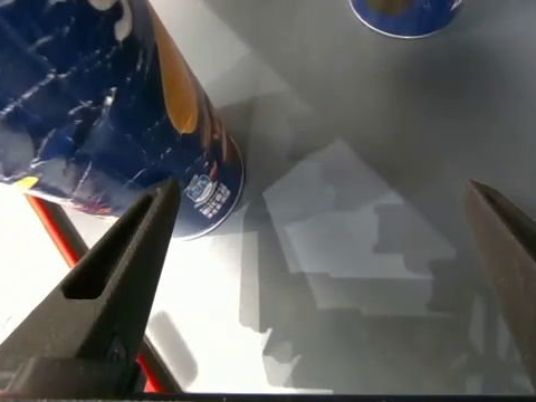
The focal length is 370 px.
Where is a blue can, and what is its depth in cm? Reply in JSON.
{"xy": [403, 18], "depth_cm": 22.1}
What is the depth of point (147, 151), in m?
0.111
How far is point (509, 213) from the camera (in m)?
0.102
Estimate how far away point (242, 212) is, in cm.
19.7
